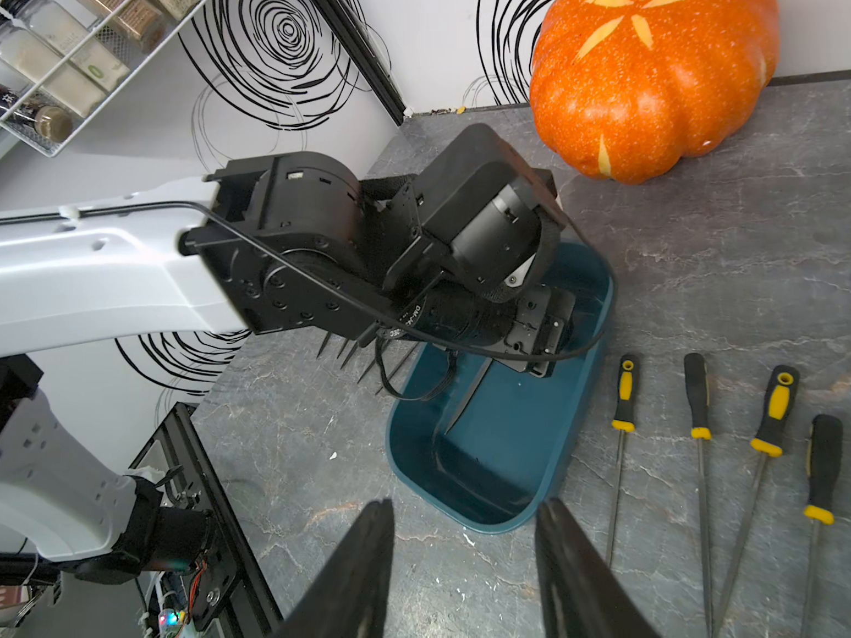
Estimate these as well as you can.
To line the gripper up with the pumpkin, it needs to move 0.16 metres to the right.
In the wrist camera image, pointing straight at the pumpkin requires the gripper to move up.
Moving straight along its axis, the tool tip reaches the level of the pumpkin after 0.32 metres.
